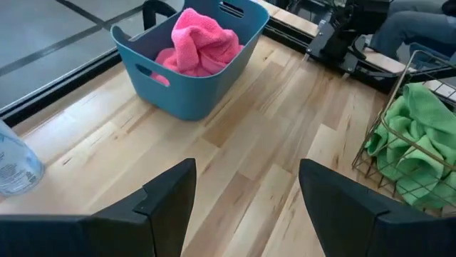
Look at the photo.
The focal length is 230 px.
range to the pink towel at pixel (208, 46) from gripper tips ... 35.4cm
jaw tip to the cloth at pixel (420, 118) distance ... 42.0cm
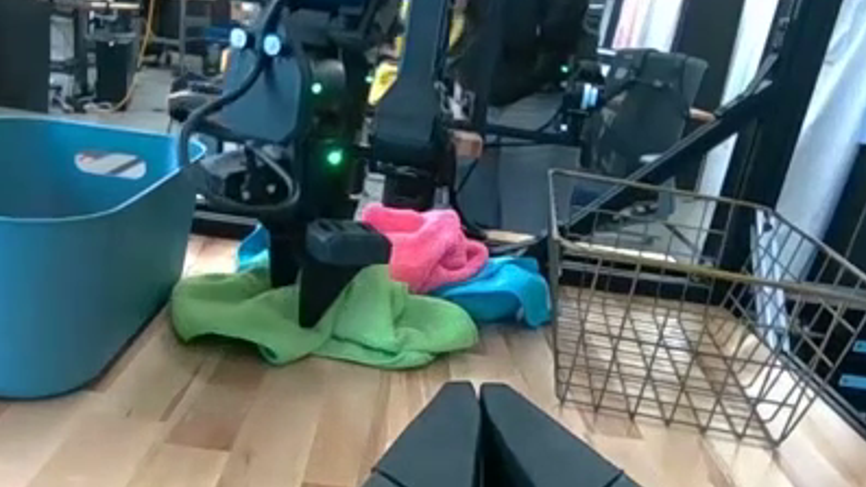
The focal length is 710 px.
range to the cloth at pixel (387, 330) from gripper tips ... 42.1cm
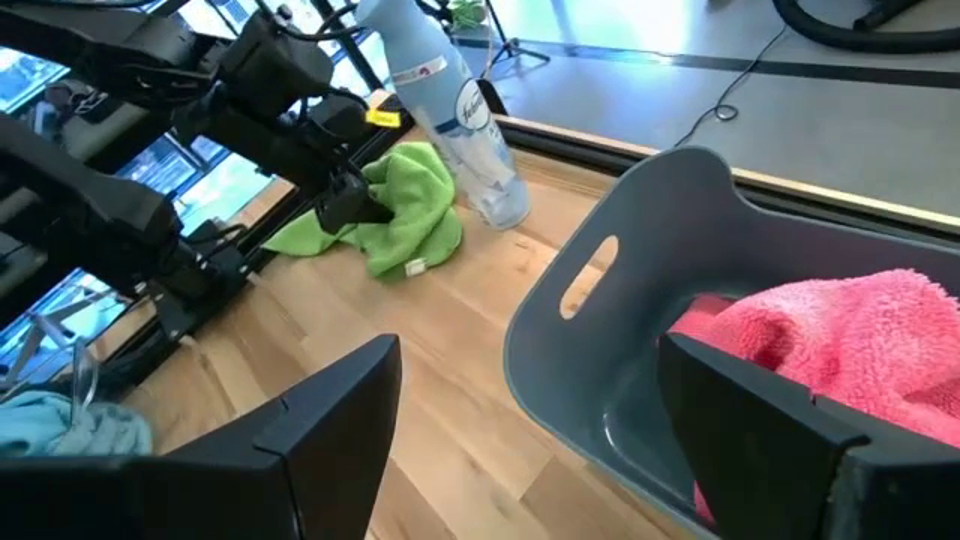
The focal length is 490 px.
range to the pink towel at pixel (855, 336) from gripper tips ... 15.3cm
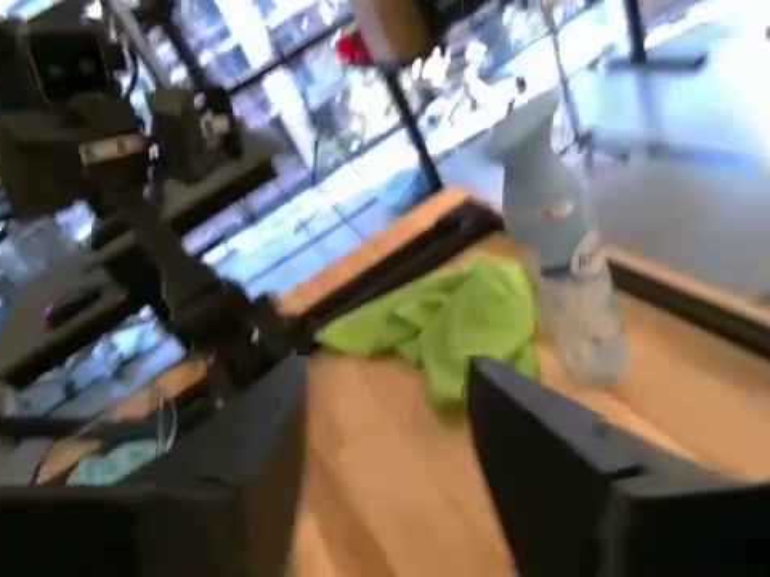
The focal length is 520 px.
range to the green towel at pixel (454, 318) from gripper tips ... 44.5cm
